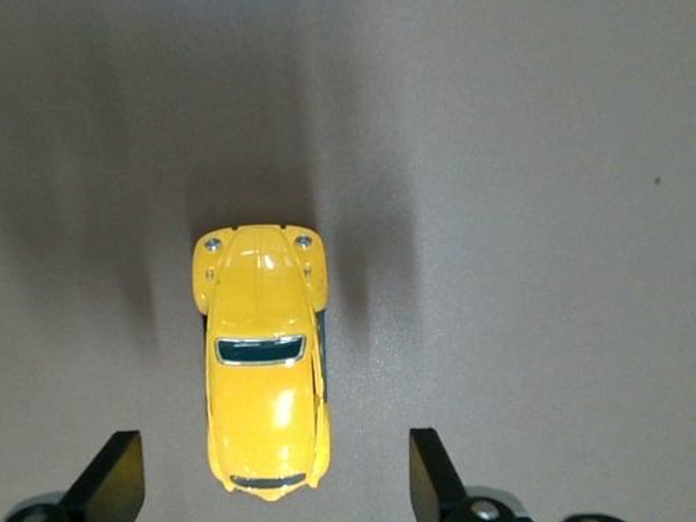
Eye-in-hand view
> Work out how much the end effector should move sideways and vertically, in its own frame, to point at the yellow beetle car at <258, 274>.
0.7 centimetres to the left, then 4.9 centimetres up.
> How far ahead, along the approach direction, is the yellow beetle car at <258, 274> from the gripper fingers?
2.1 centimetres.
